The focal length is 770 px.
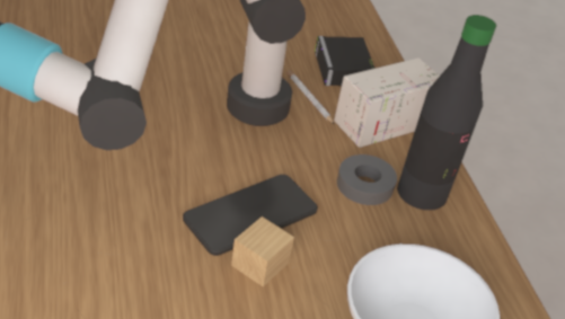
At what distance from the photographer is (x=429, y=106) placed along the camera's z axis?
0.83 m

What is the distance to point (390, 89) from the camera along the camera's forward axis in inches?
37.70

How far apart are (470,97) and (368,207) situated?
0.17 metres

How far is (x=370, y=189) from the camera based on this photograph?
0.89 metres

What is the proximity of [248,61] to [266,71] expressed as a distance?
26 millimetres

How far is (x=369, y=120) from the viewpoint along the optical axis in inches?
37.52

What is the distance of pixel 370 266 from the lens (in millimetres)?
787

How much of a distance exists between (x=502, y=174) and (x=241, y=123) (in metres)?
1.19

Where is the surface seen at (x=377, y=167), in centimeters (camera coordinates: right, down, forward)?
(11.2, 1.0, 92.4)

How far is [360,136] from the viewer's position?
0.97 m

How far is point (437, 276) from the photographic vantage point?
0.80m

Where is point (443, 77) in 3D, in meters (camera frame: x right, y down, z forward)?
(0.167, -0.085, 0.818)

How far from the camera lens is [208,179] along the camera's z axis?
898 mm

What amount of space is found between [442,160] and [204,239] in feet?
0.90
